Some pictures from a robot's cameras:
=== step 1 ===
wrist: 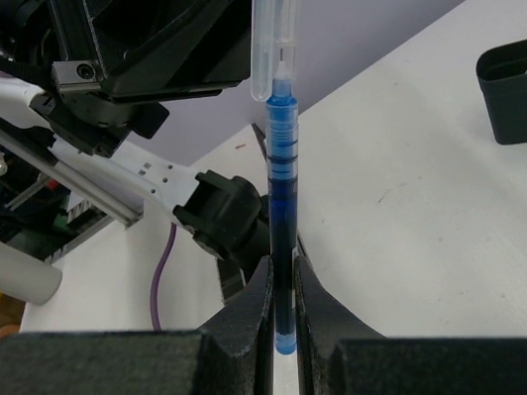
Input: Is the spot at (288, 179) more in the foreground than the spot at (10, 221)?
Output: Yes.
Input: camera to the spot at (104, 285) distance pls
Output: 720 mm.
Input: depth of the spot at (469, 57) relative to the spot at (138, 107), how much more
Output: 266 mm.
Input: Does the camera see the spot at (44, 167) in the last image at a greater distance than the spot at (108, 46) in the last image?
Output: Yes.
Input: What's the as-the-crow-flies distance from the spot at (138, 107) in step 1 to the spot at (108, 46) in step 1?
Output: 130 mm.
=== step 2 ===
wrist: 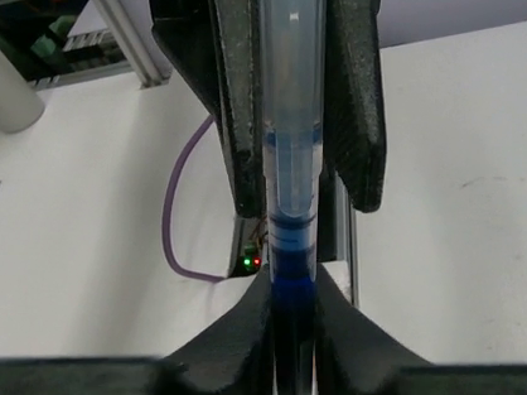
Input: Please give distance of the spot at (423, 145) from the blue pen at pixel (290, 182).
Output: 500 mm.
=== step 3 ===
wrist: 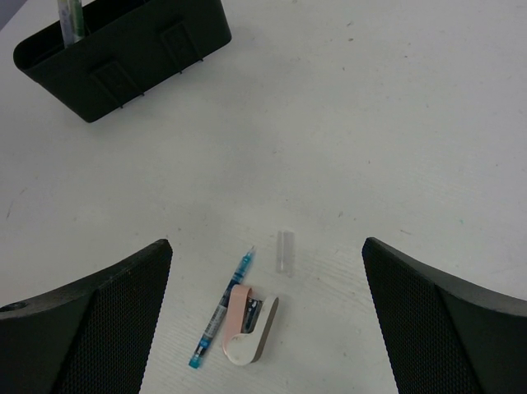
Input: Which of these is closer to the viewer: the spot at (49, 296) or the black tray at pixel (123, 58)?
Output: The spot at (49, 296).
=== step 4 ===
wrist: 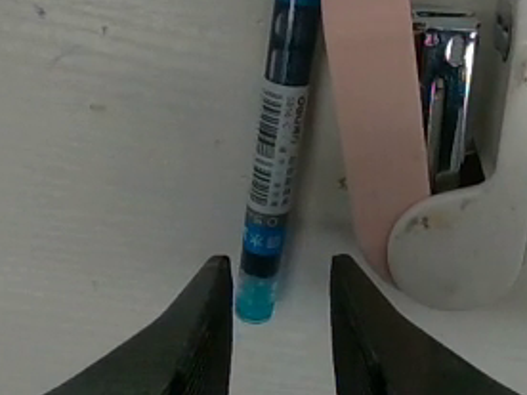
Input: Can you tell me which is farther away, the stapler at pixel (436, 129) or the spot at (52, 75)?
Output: The spot at (52, 75).
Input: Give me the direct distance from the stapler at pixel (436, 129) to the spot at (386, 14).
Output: 24 mm.
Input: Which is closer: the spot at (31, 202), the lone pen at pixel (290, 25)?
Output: The lone pen at pixel (290, 25).
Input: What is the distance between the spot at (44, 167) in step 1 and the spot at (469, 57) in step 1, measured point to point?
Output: 682 mm.
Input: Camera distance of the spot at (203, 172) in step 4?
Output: 171 mm.
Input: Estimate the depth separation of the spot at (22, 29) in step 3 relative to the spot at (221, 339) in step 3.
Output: 230 mm.
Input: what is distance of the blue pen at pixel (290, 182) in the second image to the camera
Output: 83 mm.
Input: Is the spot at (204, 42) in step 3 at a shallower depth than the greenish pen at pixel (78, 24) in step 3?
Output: No.
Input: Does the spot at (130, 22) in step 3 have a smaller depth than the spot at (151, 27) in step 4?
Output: No.
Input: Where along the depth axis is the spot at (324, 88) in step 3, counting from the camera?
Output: 384 mm.
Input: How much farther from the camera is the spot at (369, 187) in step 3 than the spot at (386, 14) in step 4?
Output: 201 mm.
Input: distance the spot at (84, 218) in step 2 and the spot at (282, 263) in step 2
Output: 593 mm.
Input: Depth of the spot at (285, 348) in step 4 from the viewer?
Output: 190 mm.
